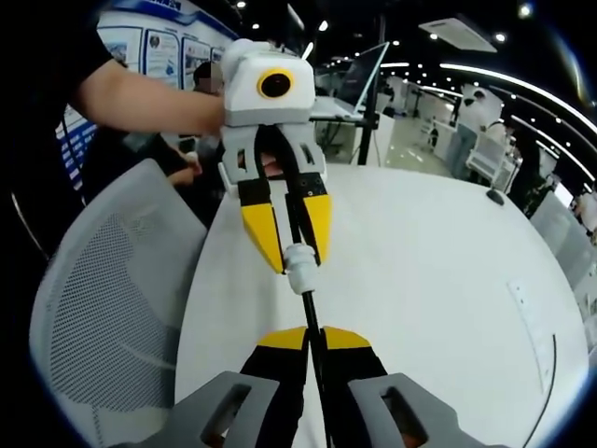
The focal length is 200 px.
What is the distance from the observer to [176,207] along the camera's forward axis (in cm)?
26.4

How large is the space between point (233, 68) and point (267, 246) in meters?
0.14

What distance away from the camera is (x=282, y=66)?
0.11 m

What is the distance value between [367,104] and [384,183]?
0.31m

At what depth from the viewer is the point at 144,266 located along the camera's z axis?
0.610 feet

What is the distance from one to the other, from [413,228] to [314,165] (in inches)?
11.24

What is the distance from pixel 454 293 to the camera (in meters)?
0.23

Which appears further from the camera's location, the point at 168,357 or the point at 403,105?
the point at 403,105

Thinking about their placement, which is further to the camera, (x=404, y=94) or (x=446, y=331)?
(x=404, y=94)

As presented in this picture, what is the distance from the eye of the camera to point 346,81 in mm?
564

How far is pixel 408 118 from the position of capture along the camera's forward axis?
4450mm

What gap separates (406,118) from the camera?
14.745 feet

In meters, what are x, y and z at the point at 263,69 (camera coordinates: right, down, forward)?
(-0.031, -0.118, 0.106)

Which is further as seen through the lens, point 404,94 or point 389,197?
point 404,94

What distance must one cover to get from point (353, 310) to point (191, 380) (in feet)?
0.69

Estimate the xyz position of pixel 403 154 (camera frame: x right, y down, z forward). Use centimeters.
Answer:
(186.3, -147.1, 324.2)

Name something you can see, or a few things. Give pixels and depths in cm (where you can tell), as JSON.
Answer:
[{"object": "cable", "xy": [308, 307]}, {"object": "gland", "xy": [298, 263], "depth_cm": 12.0}]

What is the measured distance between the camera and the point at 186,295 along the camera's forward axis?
235 mm
